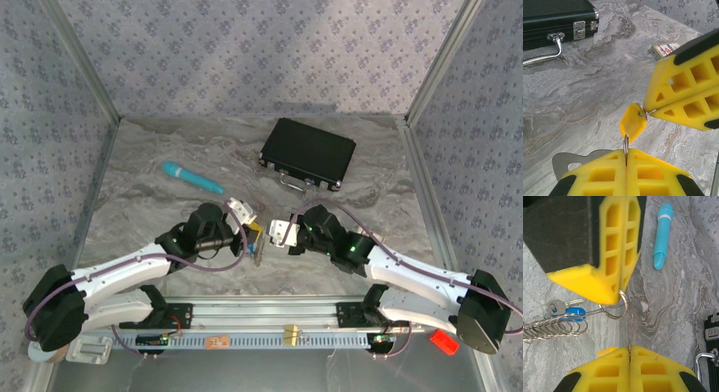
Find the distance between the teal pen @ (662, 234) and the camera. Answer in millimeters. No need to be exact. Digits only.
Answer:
397
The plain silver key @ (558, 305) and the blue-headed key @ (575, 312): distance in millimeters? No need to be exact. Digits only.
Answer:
27
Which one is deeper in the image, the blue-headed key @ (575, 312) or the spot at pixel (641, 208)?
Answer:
blue-headed key @ (575, 312)
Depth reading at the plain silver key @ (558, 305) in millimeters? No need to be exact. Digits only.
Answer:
231
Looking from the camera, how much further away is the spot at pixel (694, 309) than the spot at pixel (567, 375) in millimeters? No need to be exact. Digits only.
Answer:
319
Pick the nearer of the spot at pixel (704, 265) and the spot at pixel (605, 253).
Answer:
spot at pixel (605, 253)
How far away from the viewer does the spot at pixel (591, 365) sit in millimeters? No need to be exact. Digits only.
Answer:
70
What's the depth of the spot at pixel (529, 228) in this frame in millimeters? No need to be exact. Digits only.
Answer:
79
